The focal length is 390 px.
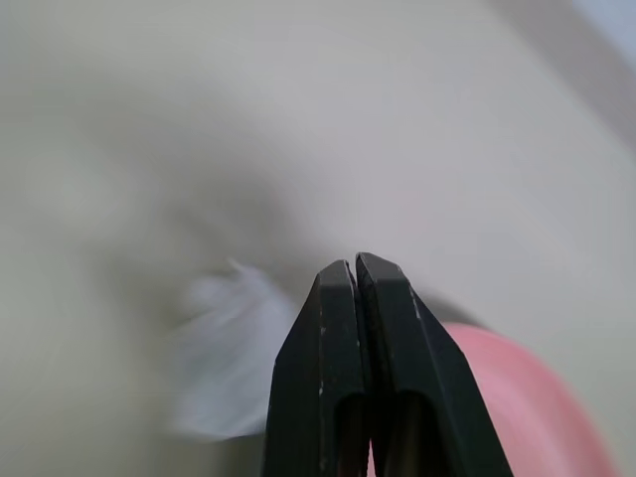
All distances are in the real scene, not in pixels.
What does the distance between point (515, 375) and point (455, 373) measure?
0.186 meters

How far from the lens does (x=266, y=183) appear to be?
0.628 ft

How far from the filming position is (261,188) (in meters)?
0.189

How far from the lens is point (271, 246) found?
180 mm

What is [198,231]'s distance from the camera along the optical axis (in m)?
0.166

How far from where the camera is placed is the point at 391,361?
60 millimetres

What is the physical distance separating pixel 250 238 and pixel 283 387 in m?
0.120

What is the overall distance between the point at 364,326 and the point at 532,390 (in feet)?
0.644

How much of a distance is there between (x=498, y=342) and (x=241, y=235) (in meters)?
0.146

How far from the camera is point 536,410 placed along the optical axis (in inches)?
8.64

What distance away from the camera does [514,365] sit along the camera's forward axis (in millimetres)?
214

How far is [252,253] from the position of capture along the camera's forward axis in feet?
0.570

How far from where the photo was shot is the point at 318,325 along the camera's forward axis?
69mm

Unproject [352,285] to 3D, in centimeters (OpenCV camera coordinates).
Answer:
(0.8, 1.0, 8.0)

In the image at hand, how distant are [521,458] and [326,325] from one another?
0.694 feet

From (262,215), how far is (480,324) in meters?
0.149

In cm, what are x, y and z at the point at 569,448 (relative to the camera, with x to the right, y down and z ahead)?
(14.6, 12.1, 22.3)

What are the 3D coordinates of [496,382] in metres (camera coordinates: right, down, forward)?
(0.100, 0.079, 0.214)
